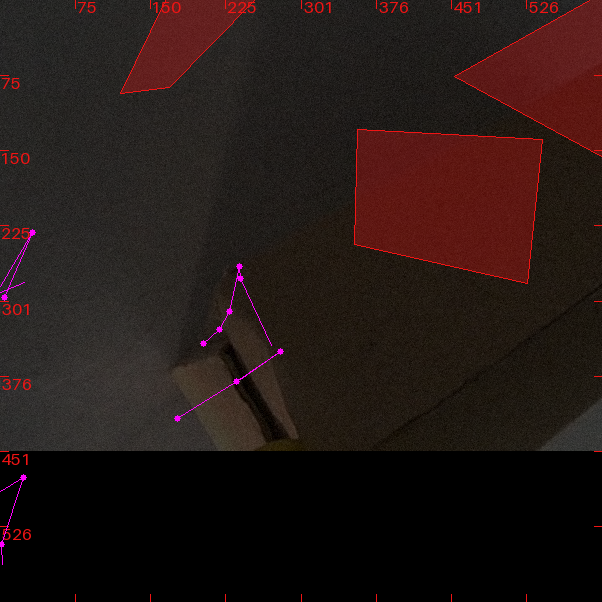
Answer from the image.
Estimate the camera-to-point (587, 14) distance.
around 10.6 inches
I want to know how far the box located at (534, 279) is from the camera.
around 3.3 inches
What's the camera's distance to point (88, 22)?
around 7.2 inches
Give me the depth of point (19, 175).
around 7.3 inches
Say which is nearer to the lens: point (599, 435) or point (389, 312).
point (389, 312)
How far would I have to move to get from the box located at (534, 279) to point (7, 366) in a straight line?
around 6.6 inches
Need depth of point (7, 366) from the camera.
around 7.8 inches
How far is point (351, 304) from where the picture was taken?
around 3.4 inches
